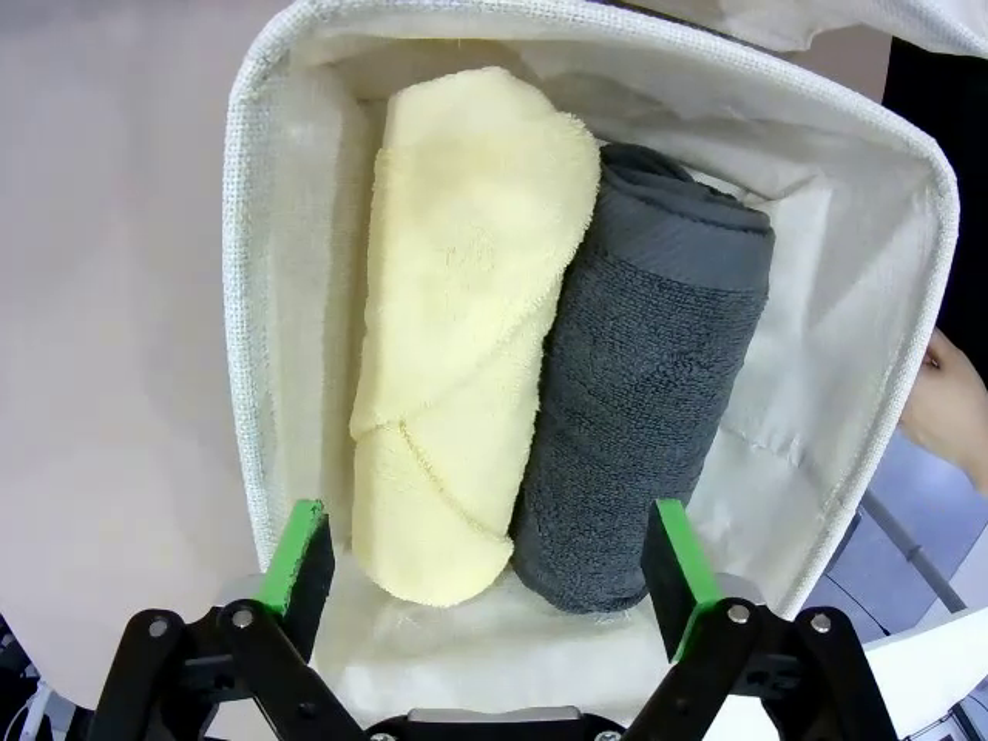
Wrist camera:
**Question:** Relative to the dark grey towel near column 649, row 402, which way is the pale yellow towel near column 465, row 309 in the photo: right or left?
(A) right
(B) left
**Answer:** B

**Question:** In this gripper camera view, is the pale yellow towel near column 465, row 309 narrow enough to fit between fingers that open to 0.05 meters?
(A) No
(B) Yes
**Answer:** A

